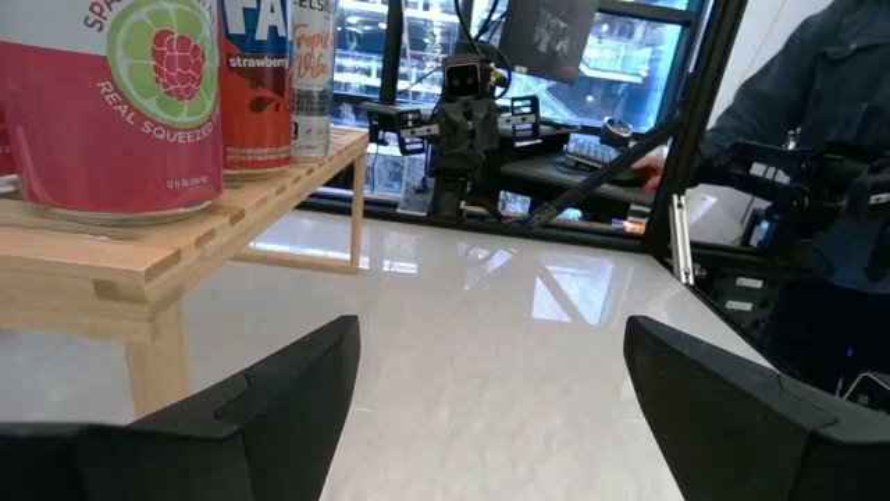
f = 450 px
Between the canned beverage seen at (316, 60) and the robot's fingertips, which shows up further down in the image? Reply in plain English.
The robot's fingertips are further down in the image.
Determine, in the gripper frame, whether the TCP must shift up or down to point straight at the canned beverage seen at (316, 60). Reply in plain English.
Go up.
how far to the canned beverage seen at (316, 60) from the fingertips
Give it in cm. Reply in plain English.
Something like 25 centimeters.
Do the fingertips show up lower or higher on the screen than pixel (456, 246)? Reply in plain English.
In the 2D image, the fingertips appear lower than pixel (456, 246).
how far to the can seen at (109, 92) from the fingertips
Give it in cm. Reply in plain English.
Something like 14 centimeters.
